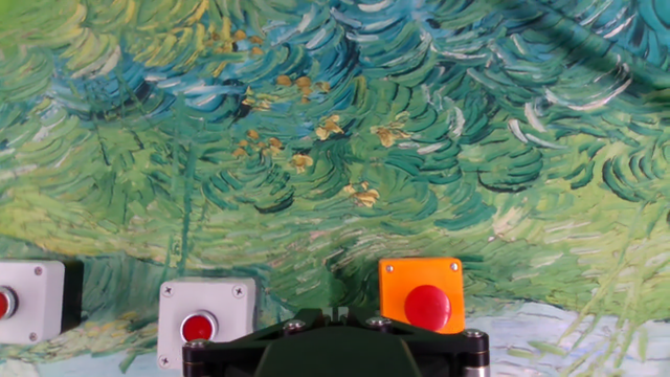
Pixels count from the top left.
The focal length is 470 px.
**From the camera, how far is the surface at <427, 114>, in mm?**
approximately 499 mm

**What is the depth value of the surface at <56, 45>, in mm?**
approximately 502 mm

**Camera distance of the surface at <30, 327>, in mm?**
approximately 416 mm

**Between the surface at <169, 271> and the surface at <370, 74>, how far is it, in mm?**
approximately 293 mm

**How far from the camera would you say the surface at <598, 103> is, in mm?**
approximately 500 mm

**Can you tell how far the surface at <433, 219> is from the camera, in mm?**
approximately 491 mm

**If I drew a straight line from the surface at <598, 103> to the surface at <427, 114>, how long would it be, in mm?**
approximately 180 mm

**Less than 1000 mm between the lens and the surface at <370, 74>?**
yes

